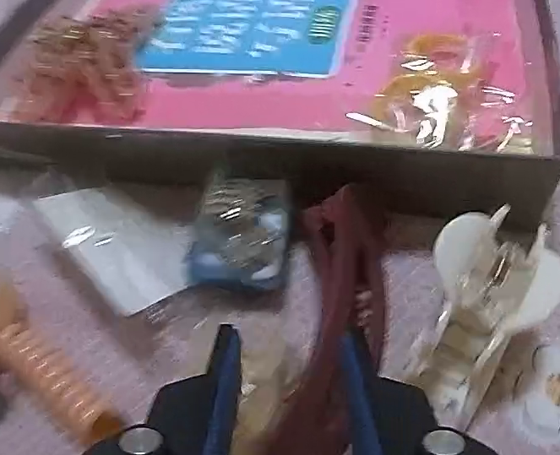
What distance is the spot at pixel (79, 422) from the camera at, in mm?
Roughly 152 mm.
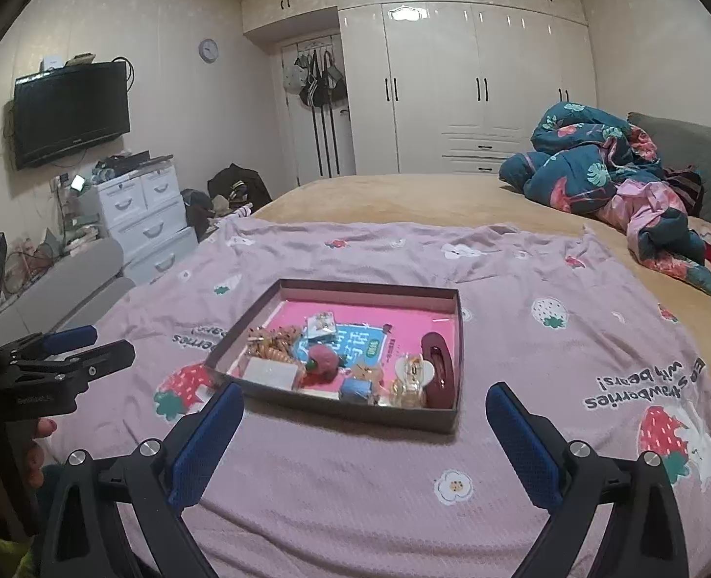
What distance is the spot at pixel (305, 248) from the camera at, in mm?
Roughly 695 mm.
